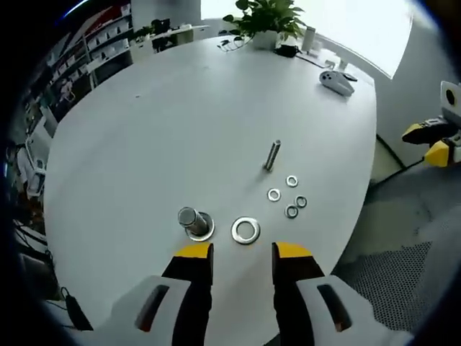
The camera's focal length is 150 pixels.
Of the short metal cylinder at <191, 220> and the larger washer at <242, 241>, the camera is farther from the larger washer.
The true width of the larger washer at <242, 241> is 3.6 cm.
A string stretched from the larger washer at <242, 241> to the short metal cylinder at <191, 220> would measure 8.3 cm.
